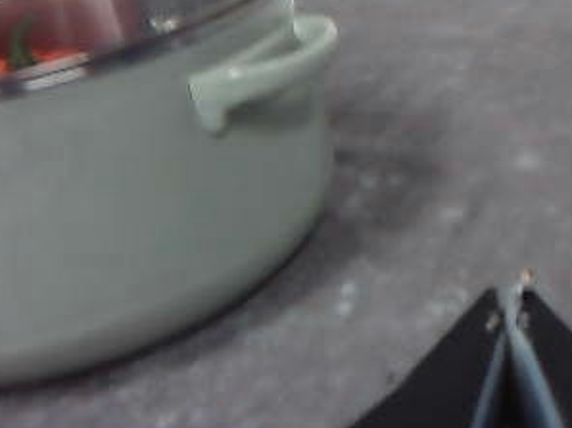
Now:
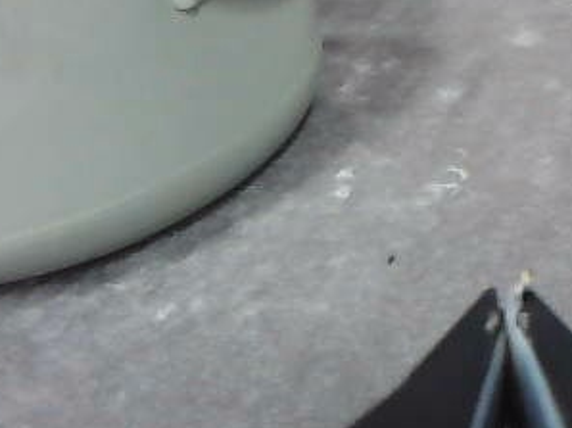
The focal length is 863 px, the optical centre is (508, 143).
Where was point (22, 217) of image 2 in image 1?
[37, 323]
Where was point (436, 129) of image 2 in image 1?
[439, 249]
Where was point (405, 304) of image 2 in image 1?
hidden
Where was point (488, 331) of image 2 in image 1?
on the gripper
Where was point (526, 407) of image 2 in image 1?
on the gripper
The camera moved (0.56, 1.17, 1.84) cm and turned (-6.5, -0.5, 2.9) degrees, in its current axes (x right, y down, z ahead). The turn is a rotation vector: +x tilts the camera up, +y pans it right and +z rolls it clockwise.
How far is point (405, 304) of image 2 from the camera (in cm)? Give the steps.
In image 1: hidden, so can't triangulate
Depth ≈ 31.5 cm
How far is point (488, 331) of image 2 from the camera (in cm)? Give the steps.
In image 1: it moves with the camera, so can't triangulate
Depth ≈ 11.0 cm
